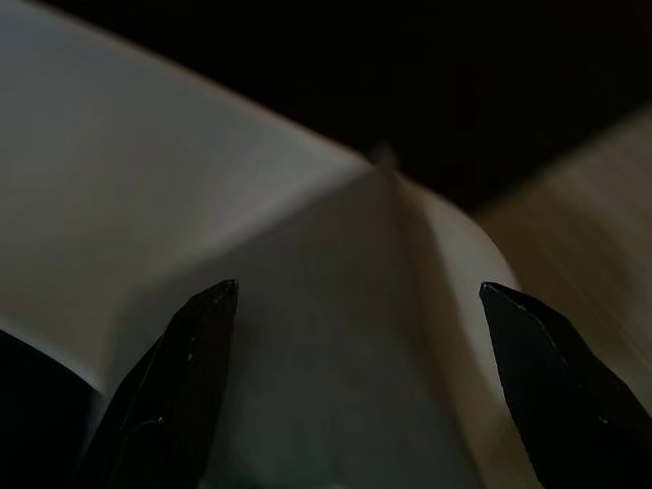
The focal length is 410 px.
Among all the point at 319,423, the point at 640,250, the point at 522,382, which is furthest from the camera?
the point at 640,250

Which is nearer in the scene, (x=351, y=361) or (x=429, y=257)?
(x=351, y=361)

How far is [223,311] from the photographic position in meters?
0.106

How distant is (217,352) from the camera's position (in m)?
0.096

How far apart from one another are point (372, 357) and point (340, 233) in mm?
117

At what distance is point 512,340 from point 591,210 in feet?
2.811

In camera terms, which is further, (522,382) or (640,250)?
(640,250)

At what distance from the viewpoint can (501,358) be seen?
0.335 ft

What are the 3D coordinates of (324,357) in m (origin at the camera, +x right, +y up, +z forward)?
(-0.001, -0.082, 0.286)

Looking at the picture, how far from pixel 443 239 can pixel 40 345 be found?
0.450m

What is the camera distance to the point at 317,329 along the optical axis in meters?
0.300

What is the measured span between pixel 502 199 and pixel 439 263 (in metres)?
0.575

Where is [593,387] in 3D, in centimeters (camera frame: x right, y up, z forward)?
(4.7, -2.6, 7.3)

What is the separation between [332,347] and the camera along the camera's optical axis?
289mm

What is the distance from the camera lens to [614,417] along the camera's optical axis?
0.222 feet

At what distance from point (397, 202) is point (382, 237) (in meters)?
0.051

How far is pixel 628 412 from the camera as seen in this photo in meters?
0.069

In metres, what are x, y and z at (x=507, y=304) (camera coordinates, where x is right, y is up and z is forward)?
(0.044, -0.016, 0.099)

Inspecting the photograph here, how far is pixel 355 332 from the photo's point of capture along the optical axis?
0.291m

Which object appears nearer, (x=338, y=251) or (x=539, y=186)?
(x=338, y=251)

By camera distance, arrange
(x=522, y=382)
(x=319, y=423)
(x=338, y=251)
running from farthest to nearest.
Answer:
(x=338, y=251) > (x=319, y=423) > (x=522, y=382)

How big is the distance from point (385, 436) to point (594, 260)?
71.5 centimetres

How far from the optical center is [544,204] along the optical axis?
2.714 ft
